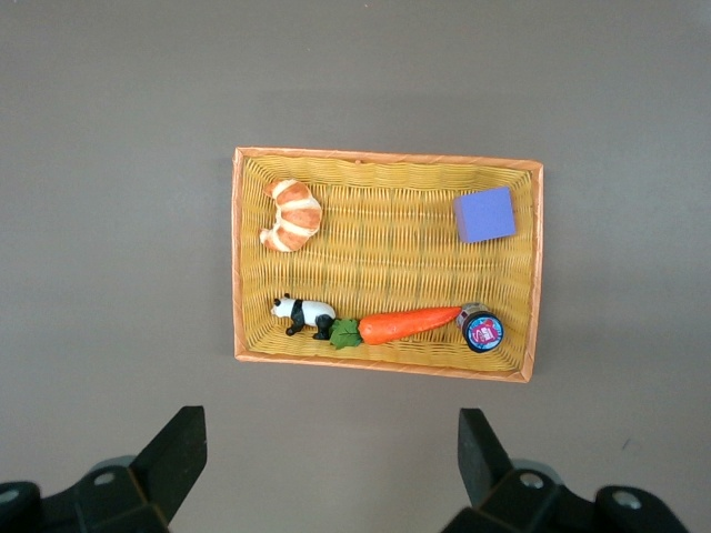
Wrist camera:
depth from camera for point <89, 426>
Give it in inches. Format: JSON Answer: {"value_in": 26}
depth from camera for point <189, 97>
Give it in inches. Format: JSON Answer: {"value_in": 24}
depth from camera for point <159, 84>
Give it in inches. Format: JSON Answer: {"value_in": 24}
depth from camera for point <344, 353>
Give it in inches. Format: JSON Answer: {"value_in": 23}
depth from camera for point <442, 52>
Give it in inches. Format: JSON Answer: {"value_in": 23}
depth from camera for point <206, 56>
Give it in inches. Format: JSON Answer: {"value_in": 24}
